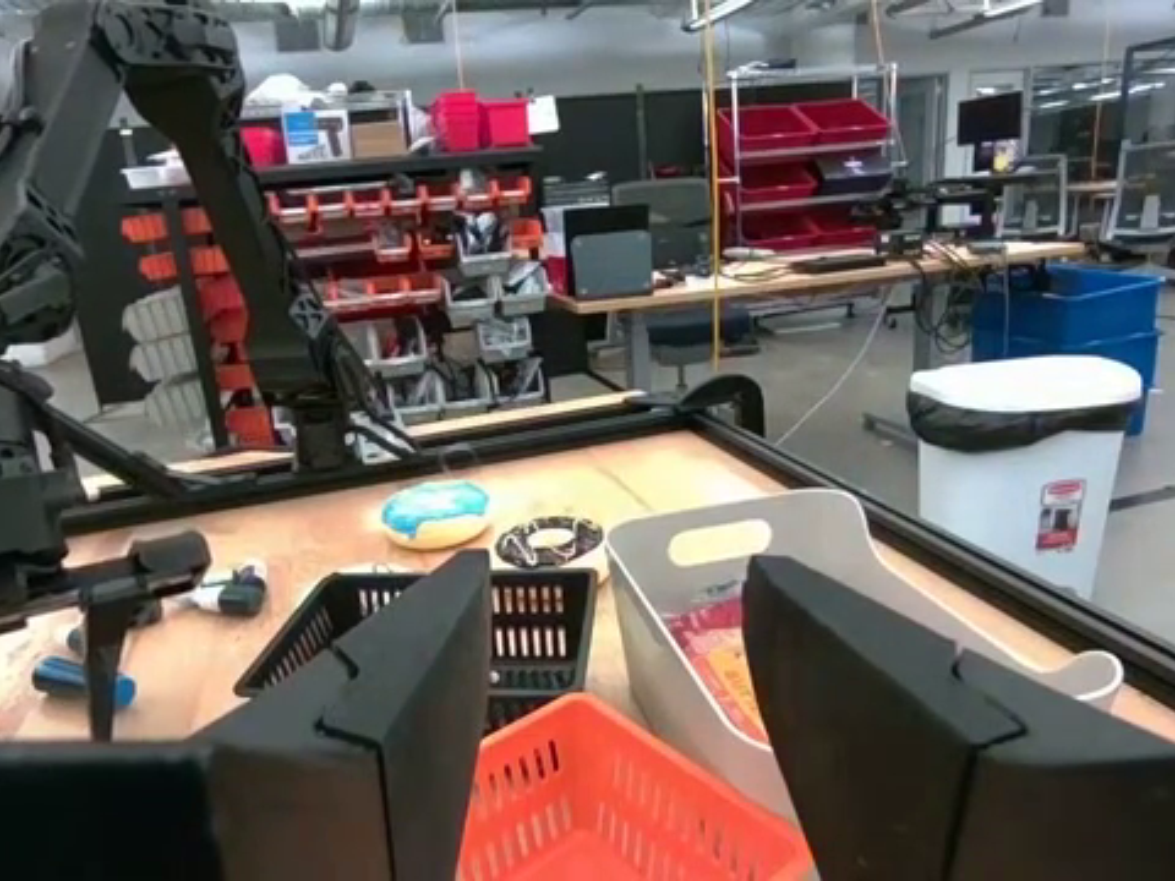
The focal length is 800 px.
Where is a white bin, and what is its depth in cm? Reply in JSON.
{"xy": [1014, 419], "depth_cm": 154.9}
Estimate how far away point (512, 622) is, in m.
0.414
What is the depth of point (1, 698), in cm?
44.1
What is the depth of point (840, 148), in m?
4.646
